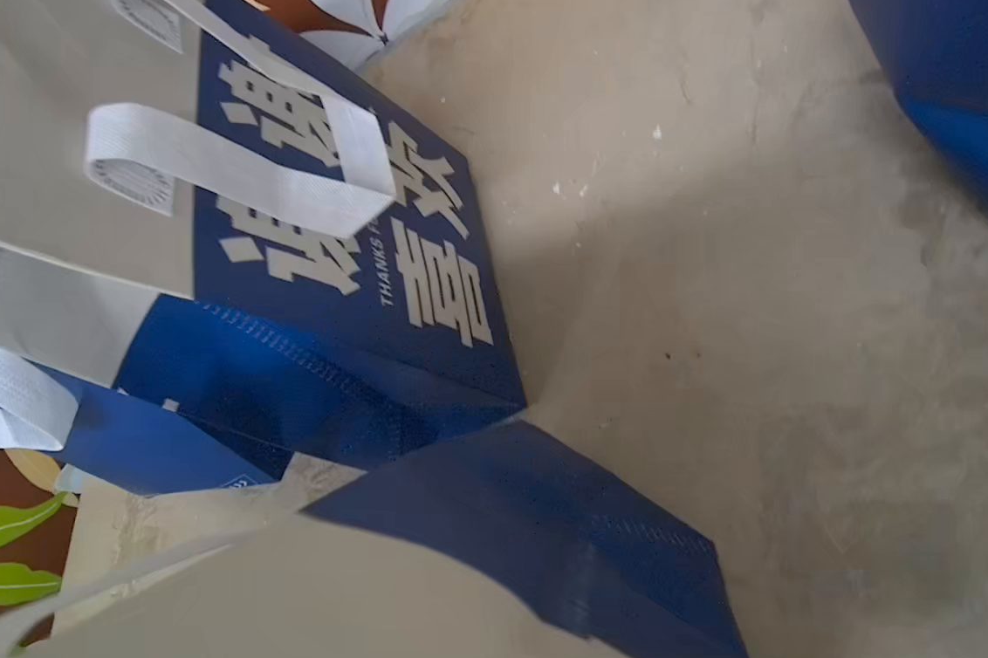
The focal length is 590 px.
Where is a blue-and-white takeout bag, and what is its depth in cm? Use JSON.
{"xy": [190, 223], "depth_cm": 22.6}
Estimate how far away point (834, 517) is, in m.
0.25
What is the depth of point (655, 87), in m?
0.37
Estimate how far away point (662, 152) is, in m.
0.35
